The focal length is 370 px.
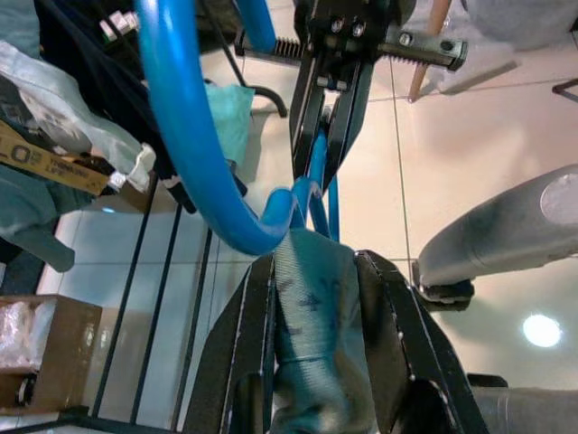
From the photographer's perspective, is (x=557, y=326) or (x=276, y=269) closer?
(x=276, y=269)

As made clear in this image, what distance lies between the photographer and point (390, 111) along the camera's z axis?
107.1cm

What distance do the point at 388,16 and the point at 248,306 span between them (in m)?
0.152

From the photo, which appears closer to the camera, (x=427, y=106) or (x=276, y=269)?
(x=276, y=269)

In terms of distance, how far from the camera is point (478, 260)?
0.448 m

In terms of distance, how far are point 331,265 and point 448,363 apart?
3.7 cm

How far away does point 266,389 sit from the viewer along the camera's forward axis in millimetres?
68

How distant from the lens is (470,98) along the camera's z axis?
1.024 m

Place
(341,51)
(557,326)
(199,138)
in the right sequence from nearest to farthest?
(199,138), (341,51), (557,326)

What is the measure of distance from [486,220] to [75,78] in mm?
534

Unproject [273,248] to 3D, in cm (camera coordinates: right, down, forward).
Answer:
(-0.3, 0.6, 6.9)

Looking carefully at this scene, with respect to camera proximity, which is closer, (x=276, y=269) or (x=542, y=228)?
(x=276, y=269)

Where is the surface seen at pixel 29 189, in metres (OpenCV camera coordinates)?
(-0.300, -0.031, 0.417)

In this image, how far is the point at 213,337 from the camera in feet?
0.241

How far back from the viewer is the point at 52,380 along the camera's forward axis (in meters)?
0.891

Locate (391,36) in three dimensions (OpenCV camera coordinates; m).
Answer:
(0.046, -0.083, 0.169)

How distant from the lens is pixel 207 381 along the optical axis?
66 millimetres

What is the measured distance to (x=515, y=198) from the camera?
377 mm

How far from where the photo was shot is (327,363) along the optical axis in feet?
0.271

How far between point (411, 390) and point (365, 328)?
2.7 cm

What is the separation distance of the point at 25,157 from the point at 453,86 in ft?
3.433

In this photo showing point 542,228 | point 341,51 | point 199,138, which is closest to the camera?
point 199,138
